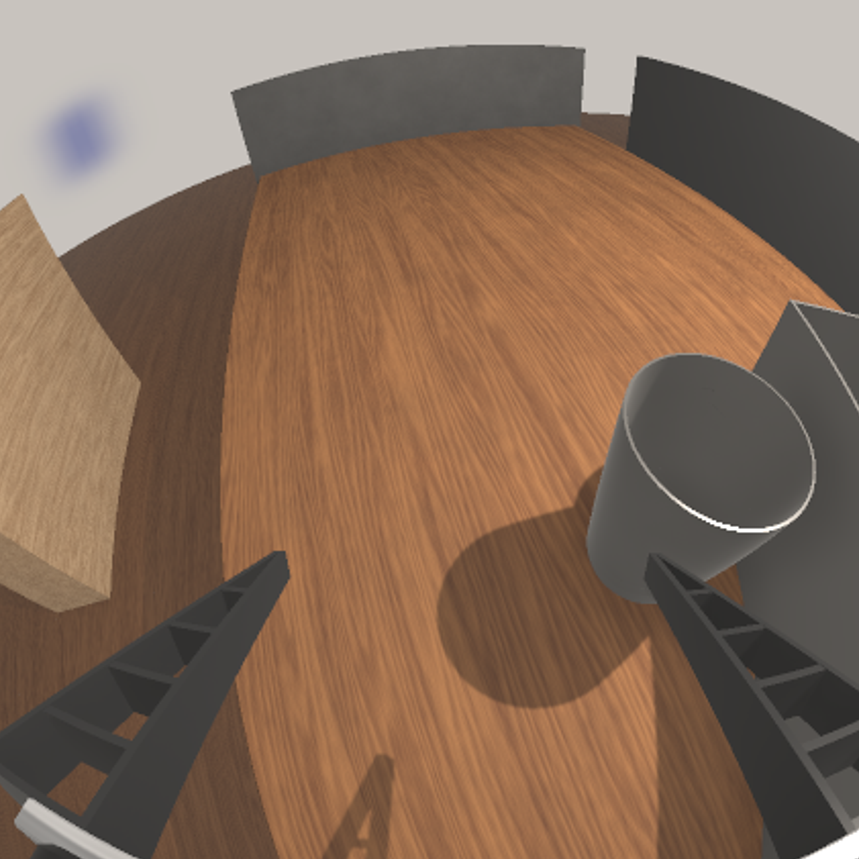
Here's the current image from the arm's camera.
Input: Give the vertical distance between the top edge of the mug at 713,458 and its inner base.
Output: about 11.4 cm
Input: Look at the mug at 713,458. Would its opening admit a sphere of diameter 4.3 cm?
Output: yes
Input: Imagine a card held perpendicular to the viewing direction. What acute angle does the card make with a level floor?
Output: about 38°
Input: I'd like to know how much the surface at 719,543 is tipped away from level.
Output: about 88°
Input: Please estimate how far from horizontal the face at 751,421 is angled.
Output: about 88°
